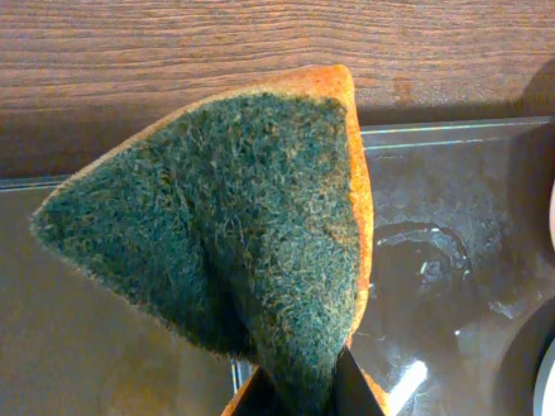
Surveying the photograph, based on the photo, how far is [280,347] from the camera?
0.074m

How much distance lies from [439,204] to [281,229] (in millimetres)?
263

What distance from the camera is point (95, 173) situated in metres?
0.077

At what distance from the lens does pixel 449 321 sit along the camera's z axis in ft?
1.061

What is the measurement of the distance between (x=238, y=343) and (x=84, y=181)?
0.137 feet

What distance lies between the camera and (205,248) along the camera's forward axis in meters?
0.079

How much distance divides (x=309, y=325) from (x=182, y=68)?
226 mm

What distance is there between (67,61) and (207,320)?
0.748 ft

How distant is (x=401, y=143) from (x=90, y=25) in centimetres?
21.2

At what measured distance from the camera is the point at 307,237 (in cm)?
7.6

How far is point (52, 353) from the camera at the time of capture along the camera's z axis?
0.266 metres

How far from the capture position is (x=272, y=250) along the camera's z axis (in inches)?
2.94

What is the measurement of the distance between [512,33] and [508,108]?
56mm

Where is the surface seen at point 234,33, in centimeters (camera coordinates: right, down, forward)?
(-2.7, -11.1, 26.6)

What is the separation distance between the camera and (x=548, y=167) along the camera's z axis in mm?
323

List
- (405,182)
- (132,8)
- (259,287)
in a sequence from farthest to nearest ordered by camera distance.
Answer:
1. (405,182)
2. (132,8)
3. (259,287)

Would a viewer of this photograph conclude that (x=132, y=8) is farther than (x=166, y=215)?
Yes

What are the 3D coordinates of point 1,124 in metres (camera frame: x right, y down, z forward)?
(-0.157, -0.048, 0.248)

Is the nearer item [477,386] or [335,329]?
[335,329]

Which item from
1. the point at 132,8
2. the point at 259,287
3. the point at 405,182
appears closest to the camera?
the point at 259,287

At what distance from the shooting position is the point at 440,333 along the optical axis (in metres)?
0.323

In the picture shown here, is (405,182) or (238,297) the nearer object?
(238,297)

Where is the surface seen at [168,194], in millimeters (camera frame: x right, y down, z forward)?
(-20, -3, 77)
